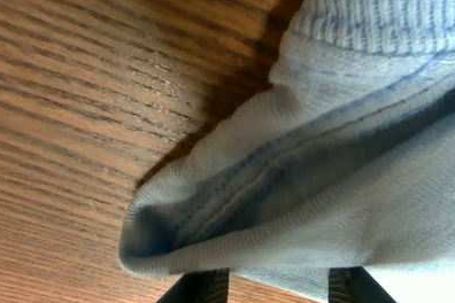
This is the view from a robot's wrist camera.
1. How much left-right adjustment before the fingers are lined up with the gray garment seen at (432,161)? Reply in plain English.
Around 1.2 inches to the right.
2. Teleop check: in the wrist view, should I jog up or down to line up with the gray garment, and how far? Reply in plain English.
Jog 1.4 inches up.
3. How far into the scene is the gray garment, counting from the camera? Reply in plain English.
Around 2.8 inches.
